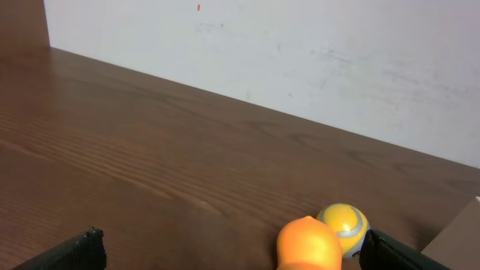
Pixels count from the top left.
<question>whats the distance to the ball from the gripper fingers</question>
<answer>22.6 centimeters</answer>
